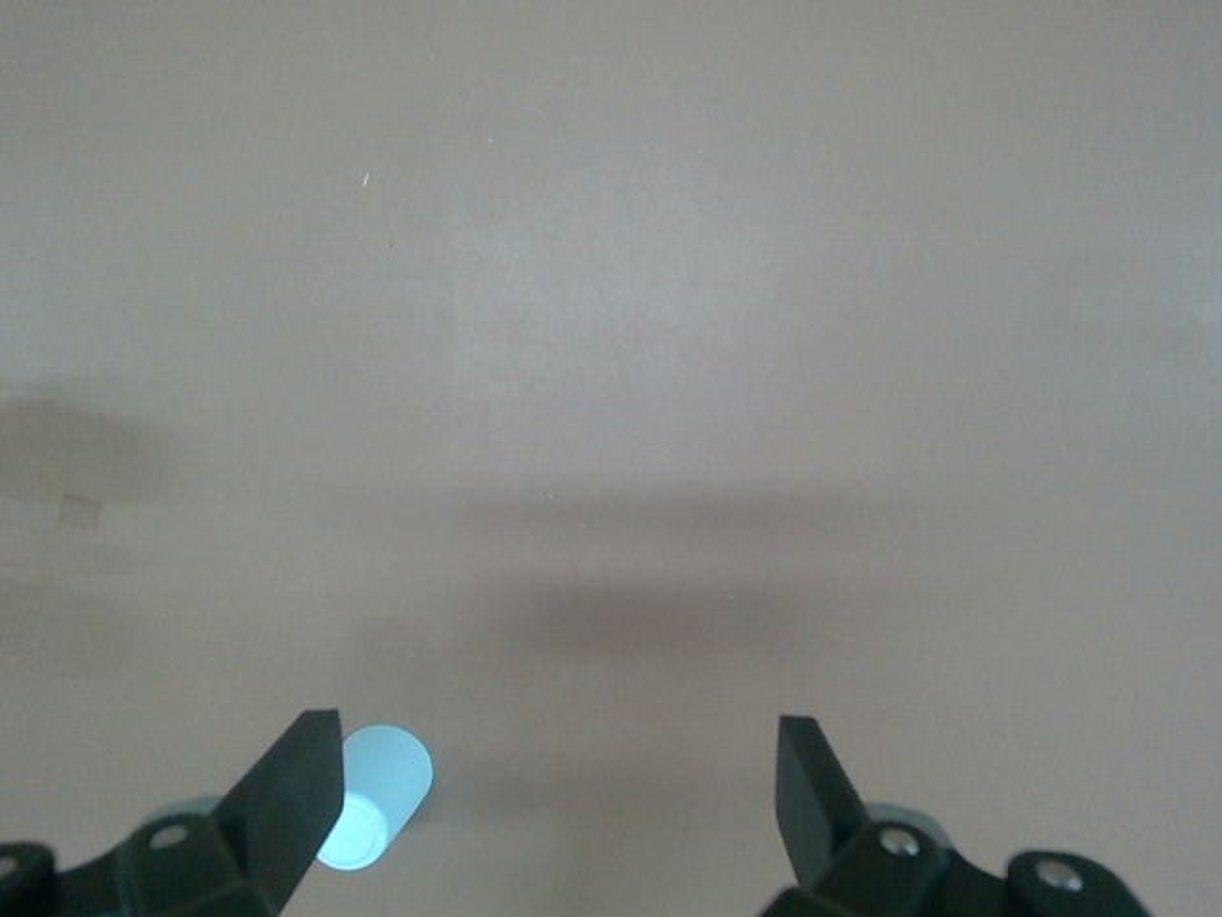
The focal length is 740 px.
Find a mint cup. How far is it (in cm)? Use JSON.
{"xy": [388, 765], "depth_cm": 52.7}
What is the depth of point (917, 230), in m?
0.525
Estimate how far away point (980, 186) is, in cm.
52.1
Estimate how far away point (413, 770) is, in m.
0.546
